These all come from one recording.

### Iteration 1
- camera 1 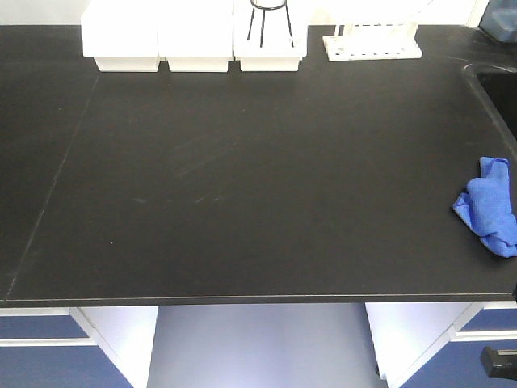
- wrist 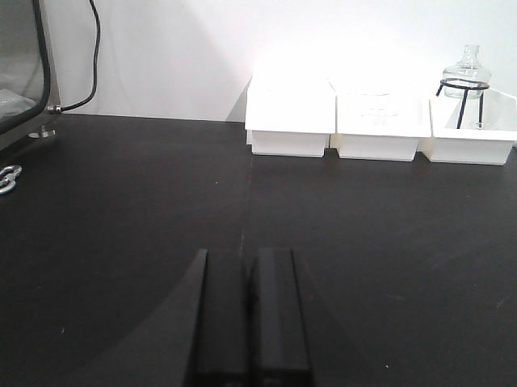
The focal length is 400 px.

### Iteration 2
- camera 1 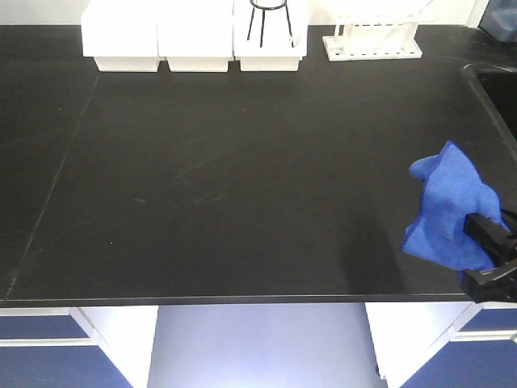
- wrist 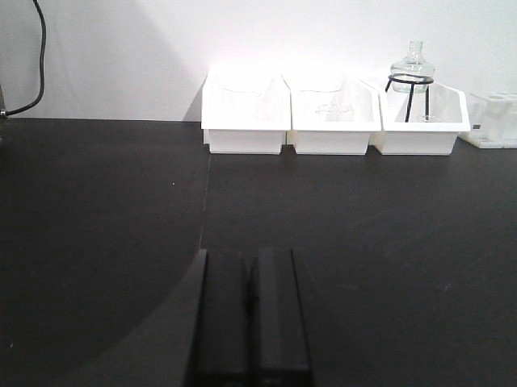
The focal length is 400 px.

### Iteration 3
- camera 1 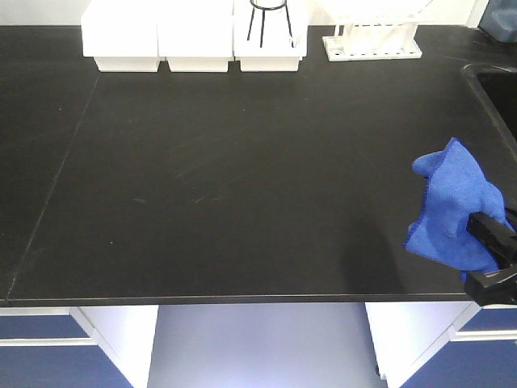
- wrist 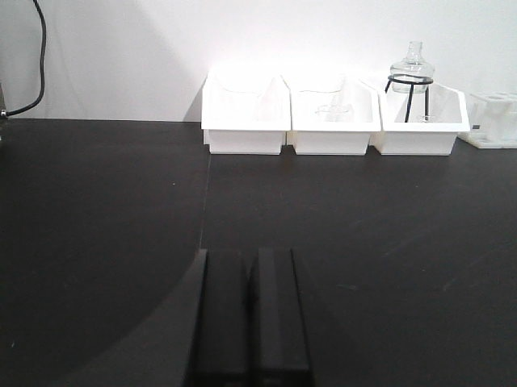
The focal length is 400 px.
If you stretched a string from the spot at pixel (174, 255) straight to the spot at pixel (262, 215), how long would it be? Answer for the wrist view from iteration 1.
Somewhere around 13.2 cm.
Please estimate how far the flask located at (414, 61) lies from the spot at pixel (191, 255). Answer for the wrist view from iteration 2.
55.2 cm
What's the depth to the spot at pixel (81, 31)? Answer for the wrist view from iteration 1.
Roughly 83.8 cm from the viewpoint.
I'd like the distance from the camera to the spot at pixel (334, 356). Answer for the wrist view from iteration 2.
Roughly 7.2 cm.
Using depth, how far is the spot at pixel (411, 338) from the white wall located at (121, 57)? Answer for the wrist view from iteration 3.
I'd say 74.3 cm.
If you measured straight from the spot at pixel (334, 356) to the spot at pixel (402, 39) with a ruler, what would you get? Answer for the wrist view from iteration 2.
They're about 88.7 cm apart.
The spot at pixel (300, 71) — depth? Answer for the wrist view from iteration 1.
It's roughly 85.7 cm from the lens.
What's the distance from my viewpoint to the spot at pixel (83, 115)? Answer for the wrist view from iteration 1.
That's 90.8 cm.
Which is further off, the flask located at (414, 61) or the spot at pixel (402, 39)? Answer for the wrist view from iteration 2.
The spot at pixel (402, 39).
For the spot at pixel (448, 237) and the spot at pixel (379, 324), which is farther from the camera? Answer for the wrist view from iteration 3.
That would be the spot at pixel (448, 237).
